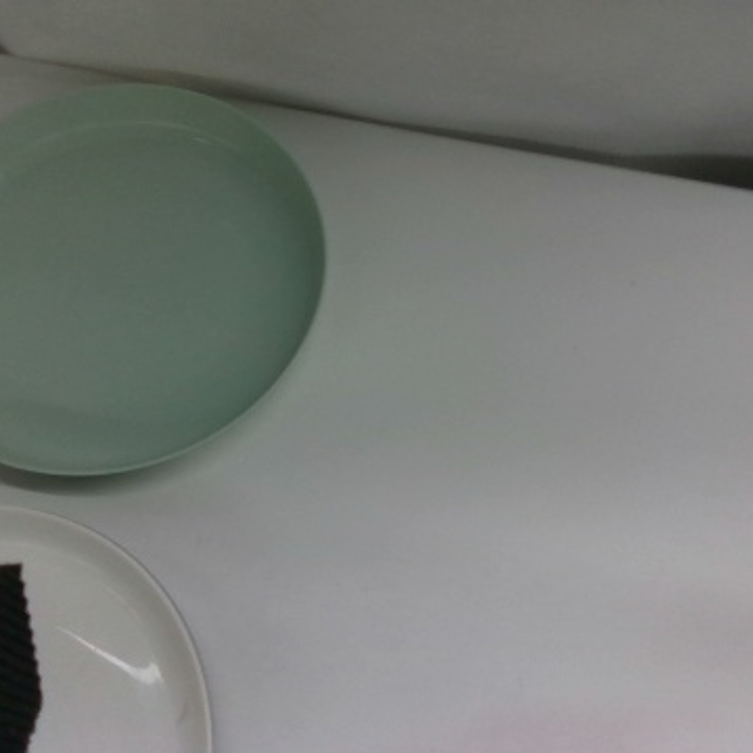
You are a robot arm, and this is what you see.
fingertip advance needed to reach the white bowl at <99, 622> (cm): 22
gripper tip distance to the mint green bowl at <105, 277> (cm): 36
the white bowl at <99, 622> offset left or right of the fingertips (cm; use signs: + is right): -11
